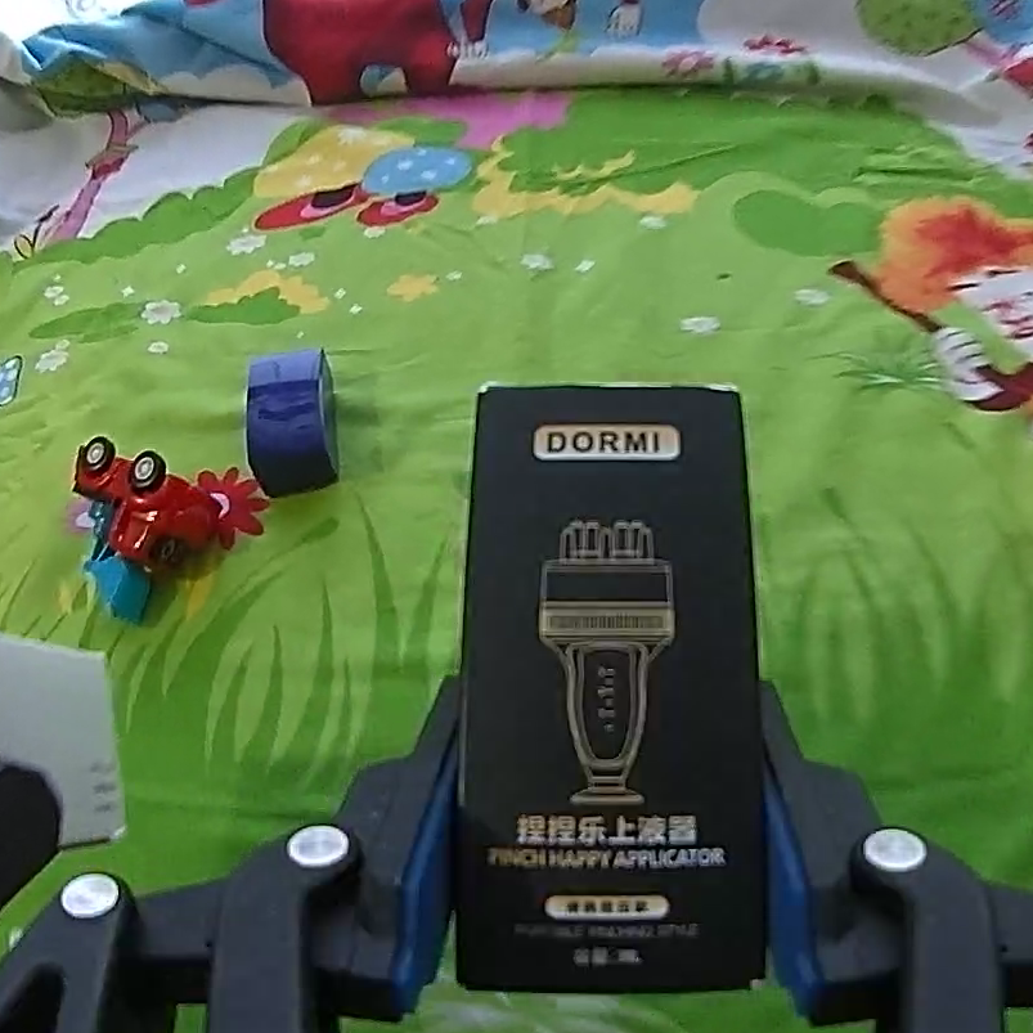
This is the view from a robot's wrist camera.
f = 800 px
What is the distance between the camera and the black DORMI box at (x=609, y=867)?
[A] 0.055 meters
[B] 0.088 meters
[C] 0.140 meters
[B]
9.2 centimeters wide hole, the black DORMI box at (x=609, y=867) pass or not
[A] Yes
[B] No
[A]
